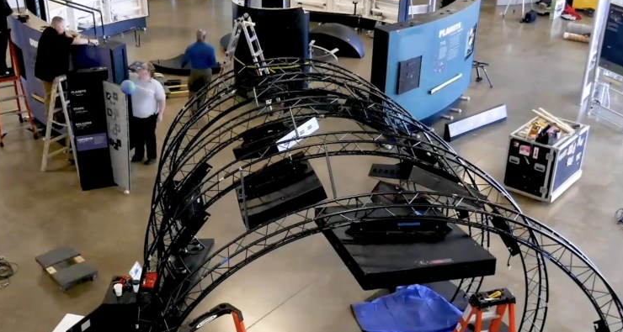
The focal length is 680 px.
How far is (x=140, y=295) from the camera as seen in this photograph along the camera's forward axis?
6.58 metres

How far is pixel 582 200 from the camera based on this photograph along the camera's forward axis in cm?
966

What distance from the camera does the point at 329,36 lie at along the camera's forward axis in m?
15.1

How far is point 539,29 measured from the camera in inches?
689

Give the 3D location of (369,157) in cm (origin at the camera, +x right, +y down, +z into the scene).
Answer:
(91, -13, 1081)

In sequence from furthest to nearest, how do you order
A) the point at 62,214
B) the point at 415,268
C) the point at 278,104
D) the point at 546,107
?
the point at 546,107 → the point at 62,214 → the point at 278,104 → the point at 415,268

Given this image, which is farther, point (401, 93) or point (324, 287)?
point (401, 93)

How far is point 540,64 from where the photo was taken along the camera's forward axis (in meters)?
15.0

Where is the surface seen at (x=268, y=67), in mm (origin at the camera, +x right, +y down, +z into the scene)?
(-513, -1167, 8073)

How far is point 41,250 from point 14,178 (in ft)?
6.55

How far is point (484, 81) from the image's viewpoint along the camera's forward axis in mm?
14019

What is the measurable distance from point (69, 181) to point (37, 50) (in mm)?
1981

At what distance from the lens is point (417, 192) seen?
5537mm

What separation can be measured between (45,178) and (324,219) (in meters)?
5.69

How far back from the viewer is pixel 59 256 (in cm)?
800

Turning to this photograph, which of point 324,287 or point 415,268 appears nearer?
point 415,268

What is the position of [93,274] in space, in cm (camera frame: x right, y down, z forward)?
(-245, 122, 771)

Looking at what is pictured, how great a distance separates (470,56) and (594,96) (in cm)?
239

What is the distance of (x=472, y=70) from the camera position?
577 inches

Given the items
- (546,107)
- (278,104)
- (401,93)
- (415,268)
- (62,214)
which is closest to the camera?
(415,268)

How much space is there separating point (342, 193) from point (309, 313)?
2.66 metres

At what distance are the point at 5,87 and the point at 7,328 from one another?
6643 mm
